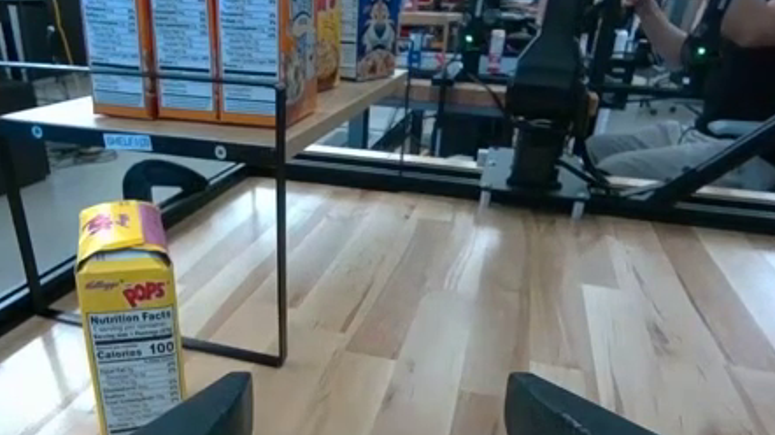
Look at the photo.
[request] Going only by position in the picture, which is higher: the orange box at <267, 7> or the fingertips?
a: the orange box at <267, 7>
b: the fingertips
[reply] a
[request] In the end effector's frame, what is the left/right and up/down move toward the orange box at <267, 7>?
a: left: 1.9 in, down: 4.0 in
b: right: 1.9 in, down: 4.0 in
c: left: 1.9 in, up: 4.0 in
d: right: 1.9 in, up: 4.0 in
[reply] c
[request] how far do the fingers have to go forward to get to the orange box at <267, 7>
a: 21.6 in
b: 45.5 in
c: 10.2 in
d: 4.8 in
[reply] c
